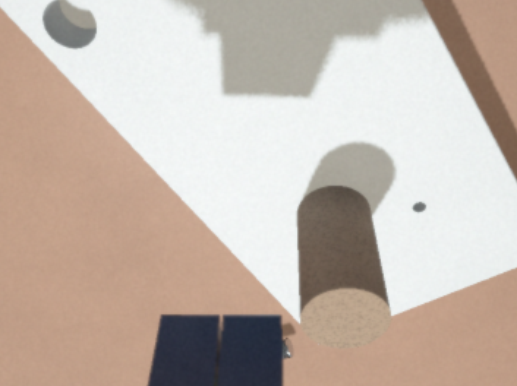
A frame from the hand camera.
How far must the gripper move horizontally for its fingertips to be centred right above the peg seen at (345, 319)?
0.04 m.
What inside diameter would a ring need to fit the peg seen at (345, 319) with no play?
0.03 m.
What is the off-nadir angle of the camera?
39°.
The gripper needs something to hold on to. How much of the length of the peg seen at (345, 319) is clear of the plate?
0.05 m.
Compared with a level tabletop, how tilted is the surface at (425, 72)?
0°.
